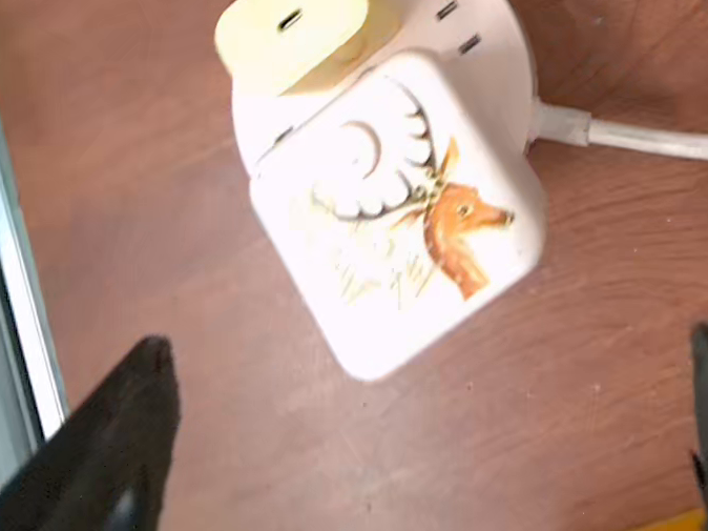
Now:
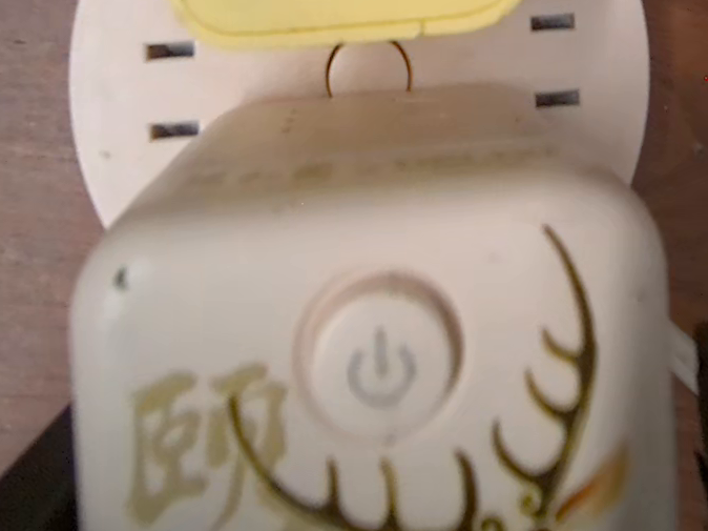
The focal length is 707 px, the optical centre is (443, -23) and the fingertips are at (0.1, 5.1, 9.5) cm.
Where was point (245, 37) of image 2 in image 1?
[290, 93]
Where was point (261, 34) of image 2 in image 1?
[293, 88]
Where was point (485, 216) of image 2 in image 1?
[368, 86]
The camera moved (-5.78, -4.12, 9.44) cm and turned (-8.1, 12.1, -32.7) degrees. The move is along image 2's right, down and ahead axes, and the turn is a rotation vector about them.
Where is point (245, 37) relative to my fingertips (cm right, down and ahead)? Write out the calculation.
Same point in image 1: (290, 93)
Lens distortion: small
Without the rotation = (290, 93) rotated by (8.1, -12.1, 32.7) degrees = (119, -150)
Parallax in y = -150 - 37 = -187 px
Pixels from centre = -150 - (-23) = -127 px
Depth = (focal length · move down - pixels from centre · move ahead) / parallax = (707 · (-4.12) - (-127) · 9.44) / (-187) = (-2912.84 - (-1198.88)) / (-187) = -1713.96 / (-187) = 9.2 cm
Right of the camera = (x - centre x) · depth / focal length = (245 - 443) · 9.2 / 707 = -2.6 cm
Down from the camera = (y - centre y) · depth / focal length = (37 - (-23)) · 9.2 / 707 = 0.8 cm
Offset = (right, down, depth) - fingertips = (-2.6, 0.8, 9.2) - (0.1, 5.1, 9.5) = (-2.7, -4.3, -0.3) cm
Would the fingertips close on that exact spot? no
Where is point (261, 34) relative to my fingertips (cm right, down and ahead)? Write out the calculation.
Same point in image 1: (293, 88)
Lens distortion: small
Without the rotation = (293, 88) rotated by (8.1, -12.1, 32.7) degrees = (125, -152)
Parallax in y = -152 - 34 = -186 px
Pixels from centre = -152 - (-23) = -129 px
Depth = (focal length · move down - pixels from centre · move ahead) / parallax = (707 · (-4.12) - (-129) · 9.44) / (-186) = (-2912.84 - (-1217.76)) / (-186) = -1695.08 / (-186) = 9.1 cm
Right of the camera = (x - centre x) · depth / focal length = (261 - 443) · 9.1 / 707 = -2.3 cm
Down from the camera = (y - centre y) · depth / focal length = (34 - (-23)) · 9.1 / 707 = 0.7 cm
Offset = (right, down, depth) - fingertips = (-2.3, 0.7, 9.1) - (0.1, 5.1, 9.5) = (-2.4, -4.4, -0.4) cm
Would the fingertips close on that exact spot? no
